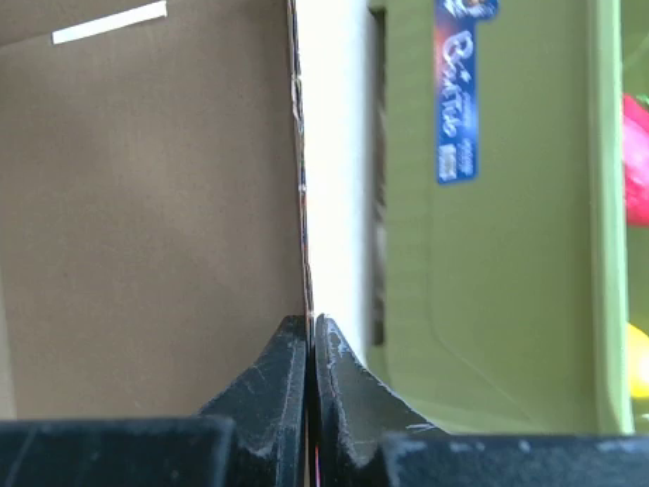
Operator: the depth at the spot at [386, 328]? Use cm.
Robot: approximately 35.0 cm
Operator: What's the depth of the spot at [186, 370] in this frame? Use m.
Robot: approximately 0.170 m
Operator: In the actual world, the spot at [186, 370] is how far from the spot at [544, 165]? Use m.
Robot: approximately 0.198 m
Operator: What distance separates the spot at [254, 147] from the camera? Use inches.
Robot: approximately 6.1 in
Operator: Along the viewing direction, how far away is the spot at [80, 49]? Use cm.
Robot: approximately 17.5 cm
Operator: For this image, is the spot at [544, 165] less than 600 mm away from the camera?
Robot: yes
